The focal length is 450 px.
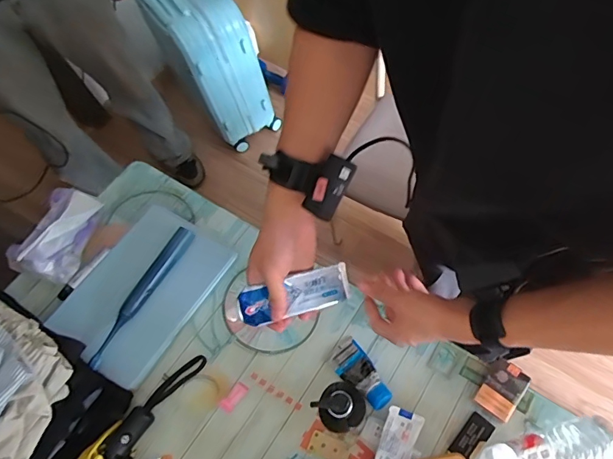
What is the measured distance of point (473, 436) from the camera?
0.601m

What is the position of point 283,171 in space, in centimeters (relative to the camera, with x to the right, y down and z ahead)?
(-2.4, -6.3, 50.2)

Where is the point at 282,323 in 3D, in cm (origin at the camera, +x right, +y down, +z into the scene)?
(-2.8, 11.7, 56.0)

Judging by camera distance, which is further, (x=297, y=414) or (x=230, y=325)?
(x=230, y=325)

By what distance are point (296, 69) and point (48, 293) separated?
0.607 meters

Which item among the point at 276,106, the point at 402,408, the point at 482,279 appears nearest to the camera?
the point at 482,279

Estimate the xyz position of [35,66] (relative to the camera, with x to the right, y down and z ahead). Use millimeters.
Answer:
(-625, -378, 1132)

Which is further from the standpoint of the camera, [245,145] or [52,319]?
[245,145]

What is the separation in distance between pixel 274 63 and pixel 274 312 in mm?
1615

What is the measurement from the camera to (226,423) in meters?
0.667

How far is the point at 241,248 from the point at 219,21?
0.881m

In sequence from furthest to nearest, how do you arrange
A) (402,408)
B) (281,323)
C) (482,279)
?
1. (402,408)
2. (281,323)
3. (482,279)

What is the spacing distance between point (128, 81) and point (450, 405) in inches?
49.86

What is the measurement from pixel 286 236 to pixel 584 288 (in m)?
0.309

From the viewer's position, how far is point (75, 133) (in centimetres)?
136.8

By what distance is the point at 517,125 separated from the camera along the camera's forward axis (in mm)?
285

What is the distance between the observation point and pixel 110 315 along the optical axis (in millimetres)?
786

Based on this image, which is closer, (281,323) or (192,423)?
(281,323)

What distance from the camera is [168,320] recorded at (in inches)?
29.09

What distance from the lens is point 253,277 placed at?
561 mm

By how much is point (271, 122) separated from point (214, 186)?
333mm

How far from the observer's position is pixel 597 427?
55.4cm

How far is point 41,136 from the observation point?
1.368 m
